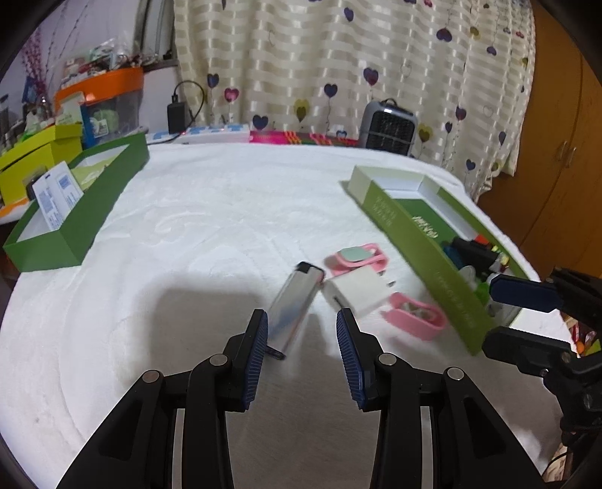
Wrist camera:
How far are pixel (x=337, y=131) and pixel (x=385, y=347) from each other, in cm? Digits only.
67.6
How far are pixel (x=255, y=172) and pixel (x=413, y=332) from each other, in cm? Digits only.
25.7
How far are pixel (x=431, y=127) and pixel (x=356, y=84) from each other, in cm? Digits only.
32.8
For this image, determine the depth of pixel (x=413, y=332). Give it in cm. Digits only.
15.2
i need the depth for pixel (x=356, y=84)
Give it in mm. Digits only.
564
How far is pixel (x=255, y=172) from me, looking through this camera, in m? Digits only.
0.287
